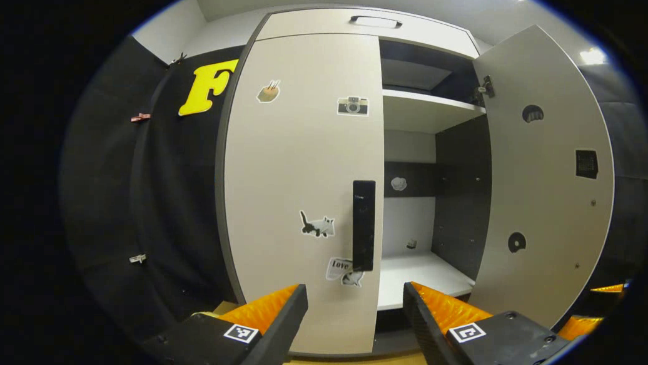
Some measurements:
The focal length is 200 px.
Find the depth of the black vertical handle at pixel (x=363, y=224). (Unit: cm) 24.8 centimetres
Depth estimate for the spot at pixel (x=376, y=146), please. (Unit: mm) 281 millimetres
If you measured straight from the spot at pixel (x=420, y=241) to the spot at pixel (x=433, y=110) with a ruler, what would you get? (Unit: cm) 45.1 centimetres
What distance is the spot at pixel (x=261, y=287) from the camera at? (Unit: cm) 29.3 centimetres
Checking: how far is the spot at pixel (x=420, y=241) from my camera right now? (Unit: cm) 55.9 centimetres
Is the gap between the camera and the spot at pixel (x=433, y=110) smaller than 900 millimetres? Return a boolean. true
